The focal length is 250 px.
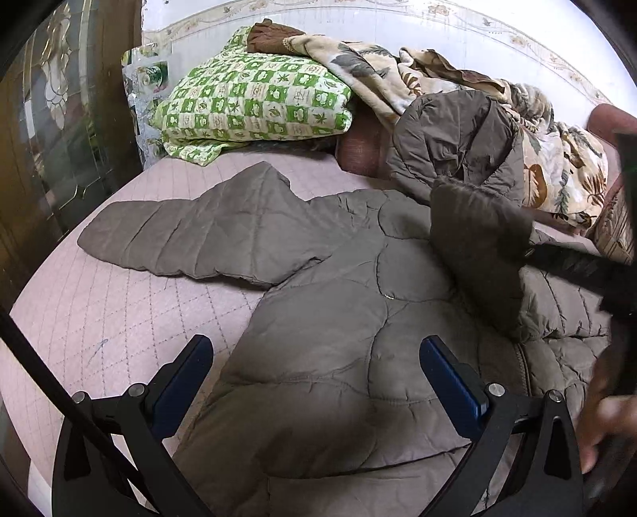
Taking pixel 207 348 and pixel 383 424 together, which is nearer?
pixel 207 348

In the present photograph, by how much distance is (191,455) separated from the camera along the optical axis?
3.86 inches

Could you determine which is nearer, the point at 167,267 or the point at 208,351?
the point at 208,351

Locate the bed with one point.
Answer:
[100,318]

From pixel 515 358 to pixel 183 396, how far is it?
0.25 meters

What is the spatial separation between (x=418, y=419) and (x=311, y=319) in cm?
10.7

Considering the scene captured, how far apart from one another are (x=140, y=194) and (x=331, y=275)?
47.4cm

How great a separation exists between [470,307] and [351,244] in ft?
0.47

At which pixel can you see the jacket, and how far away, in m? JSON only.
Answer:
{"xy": [339, 378], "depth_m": 0.149}

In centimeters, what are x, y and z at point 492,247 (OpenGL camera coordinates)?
(14.7, 1.4, -16.7)

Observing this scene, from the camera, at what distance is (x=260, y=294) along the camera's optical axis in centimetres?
24.3

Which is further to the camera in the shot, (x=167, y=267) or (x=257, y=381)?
(x=167, y=267)

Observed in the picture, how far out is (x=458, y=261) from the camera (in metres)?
0.22

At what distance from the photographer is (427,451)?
109 millimetres

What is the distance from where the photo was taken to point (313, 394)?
0.14 meters

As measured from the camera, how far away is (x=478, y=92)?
0.29 m

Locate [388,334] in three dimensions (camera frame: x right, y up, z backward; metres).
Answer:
(0.054, -0.053, -0.176)

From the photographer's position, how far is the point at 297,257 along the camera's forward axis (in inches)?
8.83

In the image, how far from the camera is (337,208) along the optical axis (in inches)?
12.85
